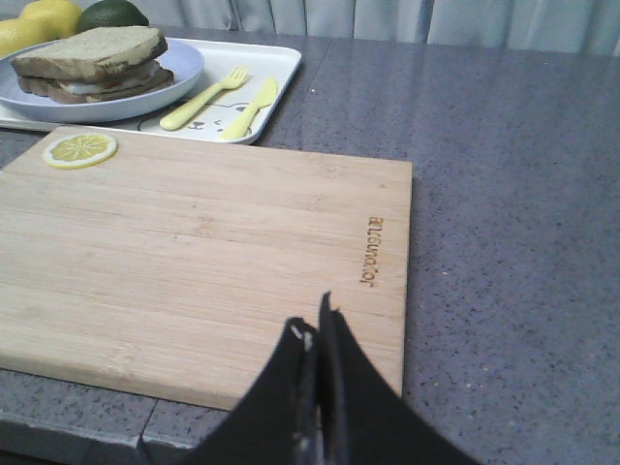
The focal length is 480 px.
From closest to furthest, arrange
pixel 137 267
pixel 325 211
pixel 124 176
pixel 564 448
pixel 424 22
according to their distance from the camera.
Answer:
pixel 564 448 → pixel 137 267 → pixel 325 211 → pixel 124 176 → pixel 424 22

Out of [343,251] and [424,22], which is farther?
[424,22]

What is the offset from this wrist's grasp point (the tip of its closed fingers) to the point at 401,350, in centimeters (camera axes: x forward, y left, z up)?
(14.0, -4.8, -3.7)

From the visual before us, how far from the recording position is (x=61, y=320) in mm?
272

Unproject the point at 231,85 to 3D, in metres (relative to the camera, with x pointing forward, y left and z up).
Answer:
(0.552, 0.088, 0.157)

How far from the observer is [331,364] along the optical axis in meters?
0.09

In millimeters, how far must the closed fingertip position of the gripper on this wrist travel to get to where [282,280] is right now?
181

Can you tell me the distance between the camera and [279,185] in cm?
37.9

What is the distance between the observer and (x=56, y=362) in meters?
0.25

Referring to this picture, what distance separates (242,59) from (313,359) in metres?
0.60

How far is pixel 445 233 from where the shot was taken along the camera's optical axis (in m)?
0.36

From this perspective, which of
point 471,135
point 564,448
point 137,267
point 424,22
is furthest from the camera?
point 424,22

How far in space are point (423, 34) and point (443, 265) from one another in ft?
1.60

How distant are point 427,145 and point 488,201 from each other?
0.323 feet

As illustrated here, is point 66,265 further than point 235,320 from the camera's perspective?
Yes

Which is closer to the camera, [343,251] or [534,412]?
[534,412]

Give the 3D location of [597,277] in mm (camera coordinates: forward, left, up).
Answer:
(323, -195, -38)

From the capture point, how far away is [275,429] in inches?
2.72

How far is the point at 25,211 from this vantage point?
351 millimetres

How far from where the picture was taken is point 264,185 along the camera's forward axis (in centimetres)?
37.9

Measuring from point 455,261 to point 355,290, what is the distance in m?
0.09

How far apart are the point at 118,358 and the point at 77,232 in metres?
0.12

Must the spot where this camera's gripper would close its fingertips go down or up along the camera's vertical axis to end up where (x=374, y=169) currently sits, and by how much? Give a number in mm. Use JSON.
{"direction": "up", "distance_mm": 76}

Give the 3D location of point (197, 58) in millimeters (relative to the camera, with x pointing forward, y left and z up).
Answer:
(562, 128, 191)

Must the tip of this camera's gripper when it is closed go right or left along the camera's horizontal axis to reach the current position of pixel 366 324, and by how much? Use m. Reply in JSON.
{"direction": "right", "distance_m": 0.031}

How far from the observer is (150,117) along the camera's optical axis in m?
0.50

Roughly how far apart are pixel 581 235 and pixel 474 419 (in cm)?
18.8
